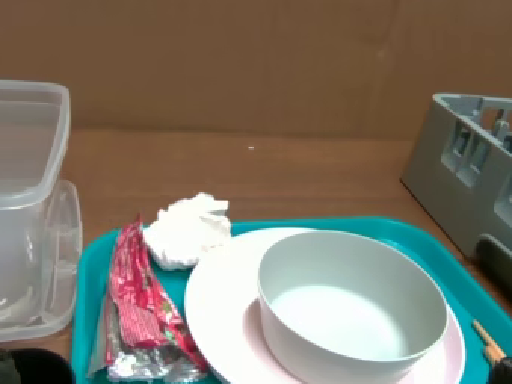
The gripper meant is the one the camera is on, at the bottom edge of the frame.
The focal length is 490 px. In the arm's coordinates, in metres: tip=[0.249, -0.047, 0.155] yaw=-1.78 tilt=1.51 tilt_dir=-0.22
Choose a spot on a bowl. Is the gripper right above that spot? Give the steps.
Bowl: at (352, 300)
Spot straight below the gripper: below the picture
Gap right in the picture ~ 0.097 m
Gap up in the picture ~ 0.214 m
Picture right, in the arm's axes = (cos(yaw), sin(yaw)) = (cos(-1.78), sin(-1.78)) = (-0.208, -0.978)
Picture up, in the arm's axes = (-sin(yaw), cos(yaw)) = (0.978, -0.208)
Move = gap right * picture right + gap up * picture up = 0.097 * (-0.208, -0.978) + 0.214 * (0.978, -0.208) = (0.189, -0.139) m
Target = tip + move = (0.249, -0.047) + (0.189, -0.139) = (0.438, -0.186) m
Distance to move = sqrt(0.189**2 + (-0.139)**2) = 0.235 m
Lined up (within 0.02 m)? 0.235 >= 0.02, so no
